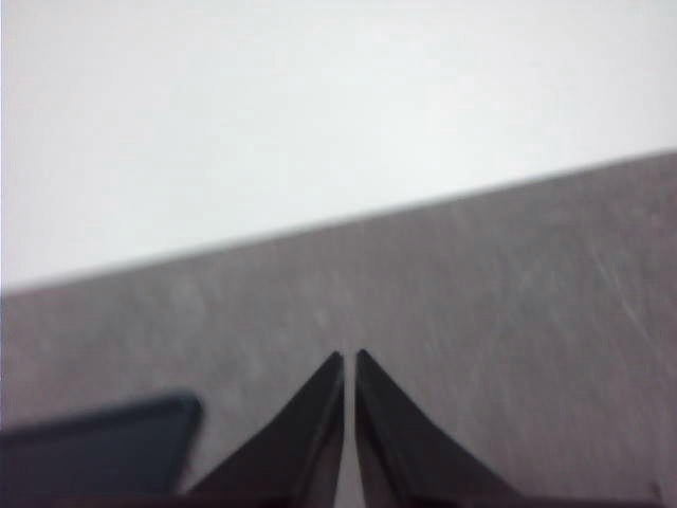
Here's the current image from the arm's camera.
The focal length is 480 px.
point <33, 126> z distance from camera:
25.5 inches.
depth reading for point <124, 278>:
28.7 inches.
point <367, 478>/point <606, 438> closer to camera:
Point <367, 478>.
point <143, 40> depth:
23.9 inches.
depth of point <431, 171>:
27.8 inches.
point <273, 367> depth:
17.3 inches.
